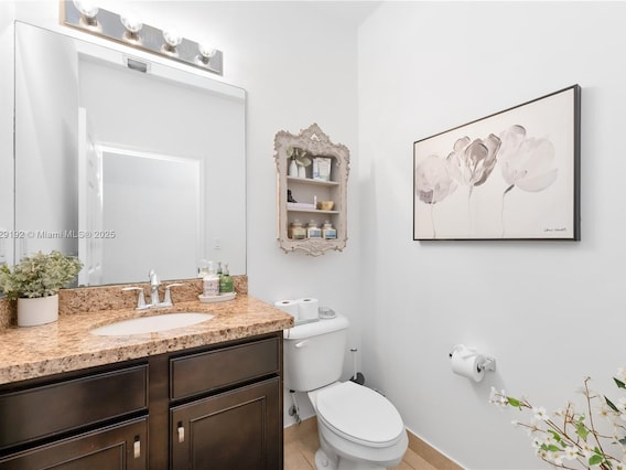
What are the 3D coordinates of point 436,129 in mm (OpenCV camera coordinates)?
(669, -566, 1639)

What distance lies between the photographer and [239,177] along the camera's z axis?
1736mm

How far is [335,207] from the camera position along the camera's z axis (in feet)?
6.41

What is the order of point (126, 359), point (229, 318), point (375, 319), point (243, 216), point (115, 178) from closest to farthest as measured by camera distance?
point (126, 359) → point (229, 318) → point (115, 178) → point (243, 216) → point (375, 319)

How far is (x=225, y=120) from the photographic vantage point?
171 cm

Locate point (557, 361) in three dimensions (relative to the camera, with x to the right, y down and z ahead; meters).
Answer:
(0.97, 0.50, 1.18)

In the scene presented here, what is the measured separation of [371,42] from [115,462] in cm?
244

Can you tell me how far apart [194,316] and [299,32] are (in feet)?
5.80

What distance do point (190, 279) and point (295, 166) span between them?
0.85 metres

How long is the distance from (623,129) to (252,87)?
167 cm

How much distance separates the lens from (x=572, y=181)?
1097 millimetres

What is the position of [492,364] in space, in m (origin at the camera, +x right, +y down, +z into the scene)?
(0.82, 0.59, 1.38)

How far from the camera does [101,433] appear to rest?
93 cm

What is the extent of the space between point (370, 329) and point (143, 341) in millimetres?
1471

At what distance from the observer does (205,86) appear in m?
1.65

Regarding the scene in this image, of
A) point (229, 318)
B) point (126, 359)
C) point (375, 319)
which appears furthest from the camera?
point (375, 319)

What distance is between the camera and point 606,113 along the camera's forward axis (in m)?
1.04

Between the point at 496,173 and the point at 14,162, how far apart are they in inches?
77.4

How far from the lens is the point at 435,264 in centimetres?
164

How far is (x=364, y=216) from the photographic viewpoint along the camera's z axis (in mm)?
2121

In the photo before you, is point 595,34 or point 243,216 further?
point 243,216

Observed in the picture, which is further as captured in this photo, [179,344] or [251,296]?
[251,296]

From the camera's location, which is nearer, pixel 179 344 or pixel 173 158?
pixel 179 344
